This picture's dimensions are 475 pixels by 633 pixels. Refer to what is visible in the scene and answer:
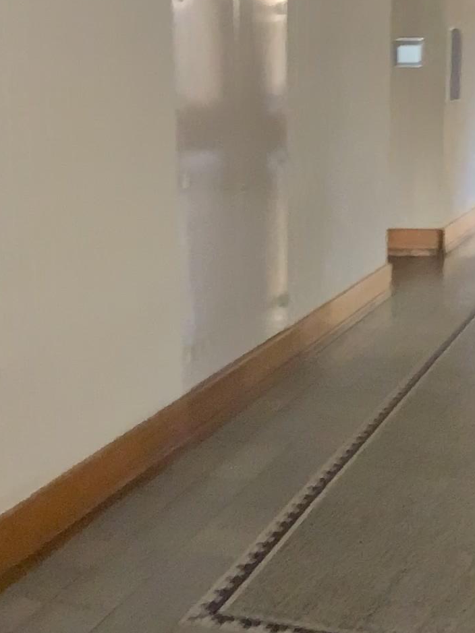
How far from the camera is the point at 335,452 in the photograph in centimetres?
433

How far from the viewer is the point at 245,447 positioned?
4437mm

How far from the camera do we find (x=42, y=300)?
3.44m

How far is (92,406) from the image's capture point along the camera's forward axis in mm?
3788

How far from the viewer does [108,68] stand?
3664mm

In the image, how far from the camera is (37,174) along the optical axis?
3.36 metres

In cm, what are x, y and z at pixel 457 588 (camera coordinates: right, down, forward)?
(65, 80, 319)

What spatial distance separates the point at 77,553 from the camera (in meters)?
3.50

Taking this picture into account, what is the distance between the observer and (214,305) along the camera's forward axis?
4.65 m

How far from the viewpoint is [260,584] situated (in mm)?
3252

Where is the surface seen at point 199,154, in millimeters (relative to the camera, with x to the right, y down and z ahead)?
(-153, -651, 4338)
